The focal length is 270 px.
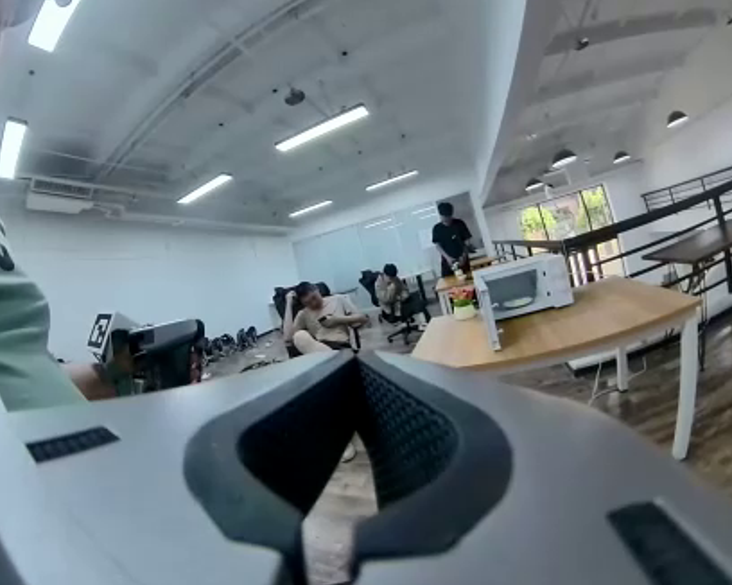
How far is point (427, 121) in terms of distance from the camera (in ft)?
14.659

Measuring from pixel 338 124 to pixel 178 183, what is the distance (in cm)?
370.3

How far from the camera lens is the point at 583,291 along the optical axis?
50.62 inches

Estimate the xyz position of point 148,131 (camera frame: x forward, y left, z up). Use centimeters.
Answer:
(239.9, 274.5, 182.4)

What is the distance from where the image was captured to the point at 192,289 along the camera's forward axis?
4768 millimetres

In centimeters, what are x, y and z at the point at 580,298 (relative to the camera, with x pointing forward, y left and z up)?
(121.9, -109.9, -8.5)

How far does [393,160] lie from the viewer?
236.40 inches

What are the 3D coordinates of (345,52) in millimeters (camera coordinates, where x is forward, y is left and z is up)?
(2313, 236, 2696)

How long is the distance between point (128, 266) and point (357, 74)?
15.376ft

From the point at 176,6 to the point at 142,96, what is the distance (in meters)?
1.199

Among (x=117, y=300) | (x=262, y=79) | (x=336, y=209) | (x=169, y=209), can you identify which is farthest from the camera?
(x=336, y=209)

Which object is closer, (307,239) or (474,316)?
(474,316)

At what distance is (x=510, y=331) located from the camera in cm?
118.9

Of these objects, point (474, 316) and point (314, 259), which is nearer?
point (474, 316)

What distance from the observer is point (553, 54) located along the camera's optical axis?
267.1cm

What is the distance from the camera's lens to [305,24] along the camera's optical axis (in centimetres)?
177.0

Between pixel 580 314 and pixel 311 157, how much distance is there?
5258 mm

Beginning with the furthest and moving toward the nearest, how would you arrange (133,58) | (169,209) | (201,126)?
(169,209) > (201,126) > (133,58)

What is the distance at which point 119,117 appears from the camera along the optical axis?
2017 mm

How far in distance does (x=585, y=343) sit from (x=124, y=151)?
4621 millimetres

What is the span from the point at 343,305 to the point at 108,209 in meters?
3.926

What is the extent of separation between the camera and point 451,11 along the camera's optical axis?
1.664 metres

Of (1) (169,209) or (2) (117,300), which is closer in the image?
(2) (117,300)
